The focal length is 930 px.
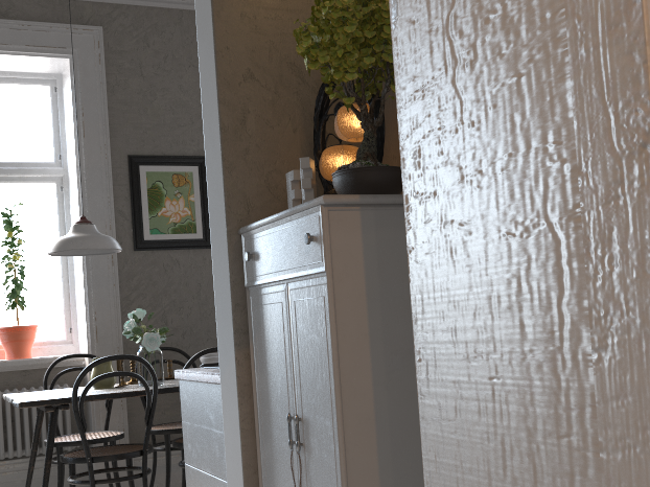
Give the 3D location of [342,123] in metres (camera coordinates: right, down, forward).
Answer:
(0.05, -0.32, 2.54)

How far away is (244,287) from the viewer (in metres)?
2.76

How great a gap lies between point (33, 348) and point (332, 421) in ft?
14.3

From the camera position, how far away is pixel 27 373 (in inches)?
233

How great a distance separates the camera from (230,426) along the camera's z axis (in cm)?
280

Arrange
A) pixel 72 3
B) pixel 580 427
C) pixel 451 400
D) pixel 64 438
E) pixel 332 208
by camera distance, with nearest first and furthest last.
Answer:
pixel 580 427
pixel 451 400
pixel 332 208
pixel 64 438
pixel 72 3

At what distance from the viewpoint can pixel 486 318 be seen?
2.65 ft

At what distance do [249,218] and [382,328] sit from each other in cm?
74

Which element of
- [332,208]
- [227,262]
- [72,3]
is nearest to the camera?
[332,208]

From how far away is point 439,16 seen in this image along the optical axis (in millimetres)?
870

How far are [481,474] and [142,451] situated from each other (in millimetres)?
3885

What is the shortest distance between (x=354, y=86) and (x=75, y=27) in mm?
4030

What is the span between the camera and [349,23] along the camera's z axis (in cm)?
228

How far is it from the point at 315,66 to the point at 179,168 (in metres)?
3.99

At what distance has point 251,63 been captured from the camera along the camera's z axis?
2841 millimetres

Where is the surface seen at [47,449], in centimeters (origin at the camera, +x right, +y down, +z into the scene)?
(-134, 100, 455)

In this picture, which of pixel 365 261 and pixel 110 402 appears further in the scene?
pixel 110 402

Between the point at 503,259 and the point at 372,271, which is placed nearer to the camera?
the point at 503,259

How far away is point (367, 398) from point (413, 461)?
7.7 inches

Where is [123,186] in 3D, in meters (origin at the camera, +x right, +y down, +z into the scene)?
(-1.28, -0.36, 6.06)

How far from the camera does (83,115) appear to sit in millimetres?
5980

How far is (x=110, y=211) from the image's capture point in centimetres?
598

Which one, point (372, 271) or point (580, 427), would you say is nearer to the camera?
point (580, 427)
